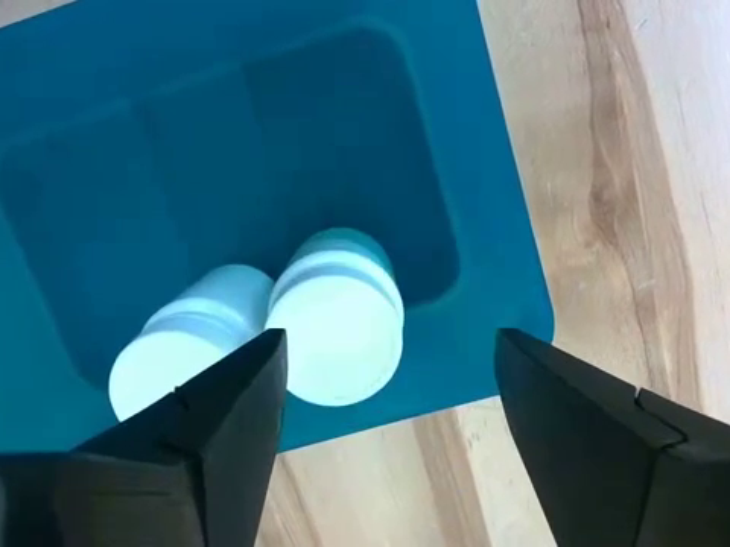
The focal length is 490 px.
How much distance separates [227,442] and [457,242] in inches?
5.63

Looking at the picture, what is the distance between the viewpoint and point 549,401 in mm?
85

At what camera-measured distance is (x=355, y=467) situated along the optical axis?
0.705 feet

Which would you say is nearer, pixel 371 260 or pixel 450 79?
pixel 371 260

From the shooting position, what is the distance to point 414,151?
0.611 feet

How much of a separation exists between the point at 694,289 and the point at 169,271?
0.211 m

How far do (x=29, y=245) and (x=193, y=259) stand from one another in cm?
6.6

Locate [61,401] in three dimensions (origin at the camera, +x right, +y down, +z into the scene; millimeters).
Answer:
(-130, 55, 207)

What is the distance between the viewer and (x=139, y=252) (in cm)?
19.4

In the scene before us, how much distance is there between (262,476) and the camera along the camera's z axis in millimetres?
85

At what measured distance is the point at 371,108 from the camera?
183mm

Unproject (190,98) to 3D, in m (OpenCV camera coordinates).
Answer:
(-0.065, -0.066, 0.182)

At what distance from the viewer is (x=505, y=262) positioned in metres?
0.196

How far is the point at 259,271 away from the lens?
0.189 metres

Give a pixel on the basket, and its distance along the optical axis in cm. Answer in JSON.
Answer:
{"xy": [57, 122], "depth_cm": 18.3}

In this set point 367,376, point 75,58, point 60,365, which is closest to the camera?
point 367,376

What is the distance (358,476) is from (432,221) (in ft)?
0.379

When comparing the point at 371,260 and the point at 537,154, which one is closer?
the point at 371,260
